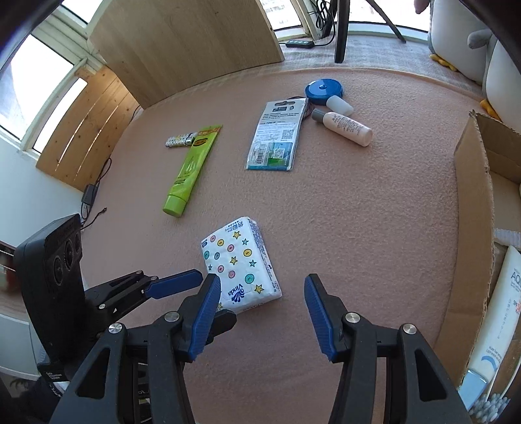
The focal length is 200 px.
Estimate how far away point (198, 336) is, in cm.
7.1
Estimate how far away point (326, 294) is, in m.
0.096
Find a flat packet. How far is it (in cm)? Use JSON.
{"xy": [277, 137], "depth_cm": 21.4}
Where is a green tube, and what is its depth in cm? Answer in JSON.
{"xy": [190, 170], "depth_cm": 25.5}
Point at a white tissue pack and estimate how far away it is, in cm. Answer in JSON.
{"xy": [239, 264], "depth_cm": 16.1}
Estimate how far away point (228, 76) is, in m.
0.348
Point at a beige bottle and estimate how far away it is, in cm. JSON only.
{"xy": [345, 126], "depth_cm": 17.0}
